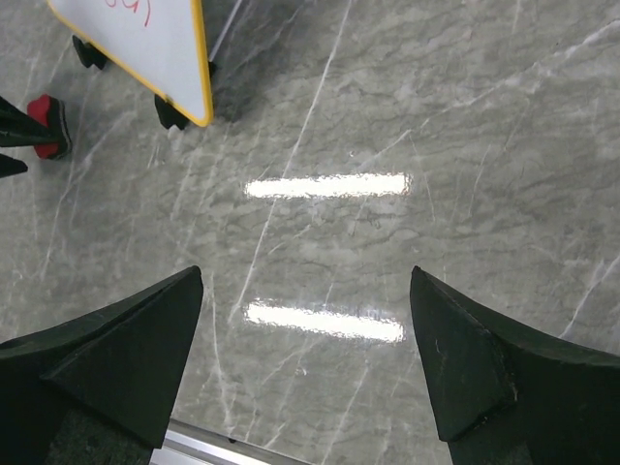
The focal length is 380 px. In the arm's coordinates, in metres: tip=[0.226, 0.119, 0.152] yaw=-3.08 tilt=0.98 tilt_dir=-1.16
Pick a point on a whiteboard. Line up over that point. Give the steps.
Whiteboard: pixel (153, 38)
Where the gripper would land: (402, 259)
Error right in the picture ≈ -0.185 m
Error up in the picture ≈ 0.177 m
Picture right, in the arm's axes = (cos(yaw), sin(yaw)) = (cos(-3.08), sin(-3.08)) = (-0.998, -0.062)
Picture up, in the arm's axes = (-sin(yaw), cos(yaw)) = (0.062, -0.998)
Move = error right * picture right + error up * picture up = -0.185 * (-0.998, -0.062) + 0.177 * (0.062, -0.998) = (0.196, -0.165) m
New position = tip + move = (0.226, 0.119) + (0.196, -0.165) = (0.422, -0.046) m
Distance to move = sqrt(0.196^2 + (-0.165)^2) = 0.256 m
Lined up already (within 0.02 m)? 0.256 >= 0.02, so no
